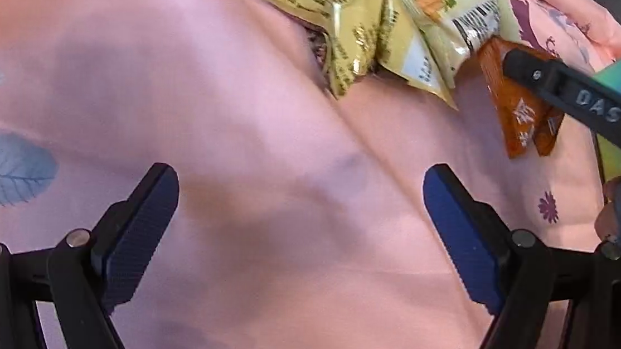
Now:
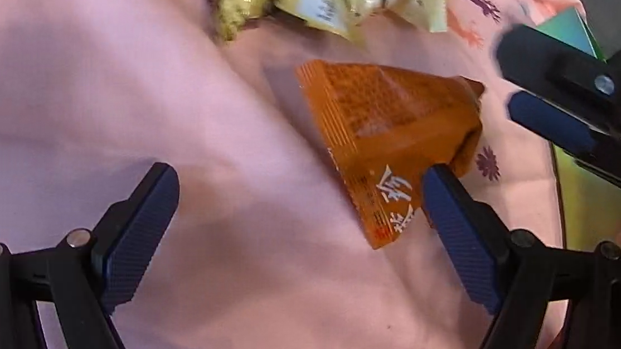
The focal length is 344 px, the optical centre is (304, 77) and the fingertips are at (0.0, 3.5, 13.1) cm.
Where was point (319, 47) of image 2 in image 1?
[419, 105]
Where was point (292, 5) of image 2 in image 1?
[397, 65]
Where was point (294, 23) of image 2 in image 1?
[398, 83]
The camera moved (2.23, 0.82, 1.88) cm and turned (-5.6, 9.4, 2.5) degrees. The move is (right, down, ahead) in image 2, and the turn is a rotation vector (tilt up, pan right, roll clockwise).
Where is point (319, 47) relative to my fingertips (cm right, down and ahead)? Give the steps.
Match in image 1: (419, 105)
Lens distortion: too large to triangulate
Depth ~ 17.6 cm
Right of the camera = (x - centre x) * depth / focal length = (319 - 304) * 17.6 / 344 = 0.8 cm
Down from the camera = (y - centre y) * depth / focal length = (47 - 77) * 17.6 / 344 = -1.5 cm
From the fingertips = (right, down, depth) - fingertips = (0.8, -1.5, 17.6) - (0.0, 3.5, 13.1) = (0.8, -5.0, 4.5) cm
Between the fingers? no
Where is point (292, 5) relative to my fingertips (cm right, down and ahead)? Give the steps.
Match in image 1: (397, 65)
Lens distortion: small
Corrected for the turn = (397, 65) rotated by (5.6, -9.4, -2.5) degrees = (338, 29)
Shift in x = 338 - 292 = 46 px
Pixels from centre = 338 - 304 = 34 px
Depth = (focal length * move right - pixels from centre * move ahead) / shift = (344 * 2.23 - 34 * 1.88) / 46 = (767.12 - 63.92) / 46 = 703.2 / 46 = 15.3 cm
Right of the camera = (x - centre x) * depth / focal length = (292 - 304) * 15.3 / 344 = -0.5 cm
Down from the camera = (y - centre y) * depth / focal length = (5 - 77) * 15.3 / 344 = -3.2 cm
From the fingertips = (right, down, depth) - fingertips = (-0.5, -3.2, 15.3) - (0.0, 3.5, 13.1) = (-0.5, -6.7, 2.2) cm
Between the fingers? no
